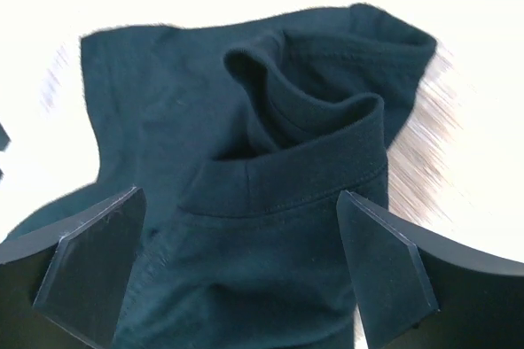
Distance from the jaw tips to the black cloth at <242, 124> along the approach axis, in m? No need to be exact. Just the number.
0.05
